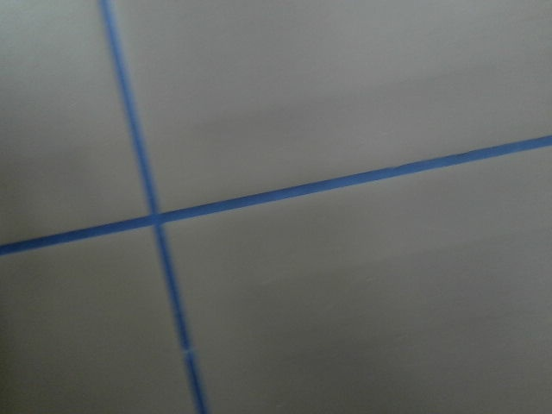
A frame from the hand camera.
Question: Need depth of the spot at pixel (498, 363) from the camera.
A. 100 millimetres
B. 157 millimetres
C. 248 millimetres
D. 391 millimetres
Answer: D. 391 millimetres

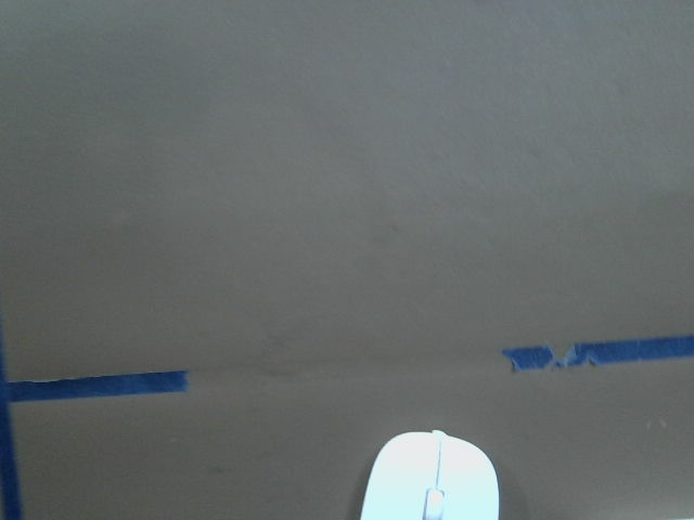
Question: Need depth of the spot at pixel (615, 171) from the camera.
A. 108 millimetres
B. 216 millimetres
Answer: B. 216 millimetres

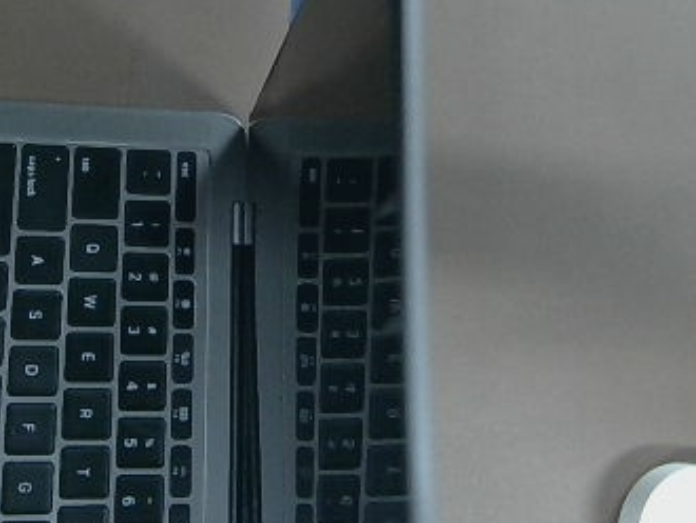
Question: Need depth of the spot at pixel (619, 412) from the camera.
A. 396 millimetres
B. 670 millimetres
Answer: A. 396 millimetres

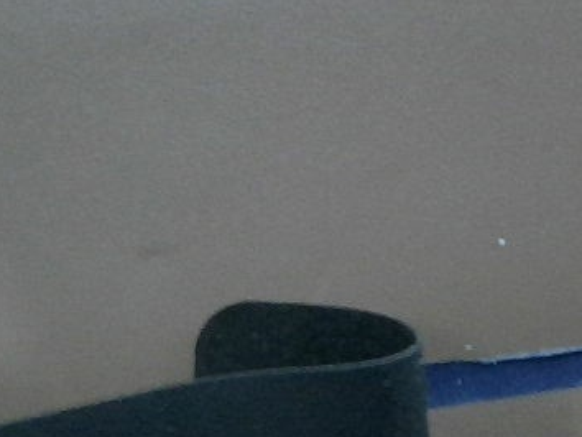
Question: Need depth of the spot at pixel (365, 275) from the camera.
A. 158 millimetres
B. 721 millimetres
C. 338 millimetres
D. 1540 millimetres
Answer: A. 158 millimetres

